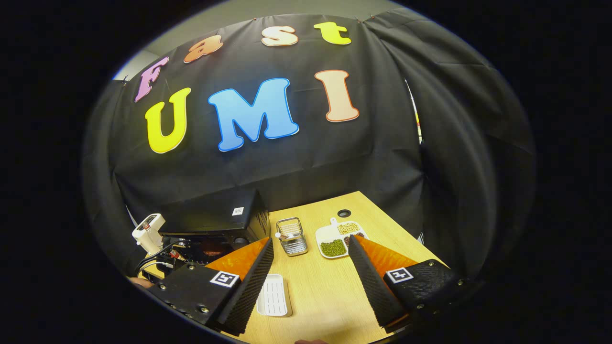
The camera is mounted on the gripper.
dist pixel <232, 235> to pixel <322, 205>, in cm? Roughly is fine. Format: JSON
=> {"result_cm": 42}
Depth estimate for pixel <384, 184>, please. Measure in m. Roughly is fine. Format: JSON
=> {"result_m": 0.70}
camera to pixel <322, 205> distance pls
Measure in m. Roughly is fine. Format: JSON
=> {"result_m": 0.66}
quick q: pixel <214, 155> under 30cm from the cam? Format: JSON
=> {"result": false}
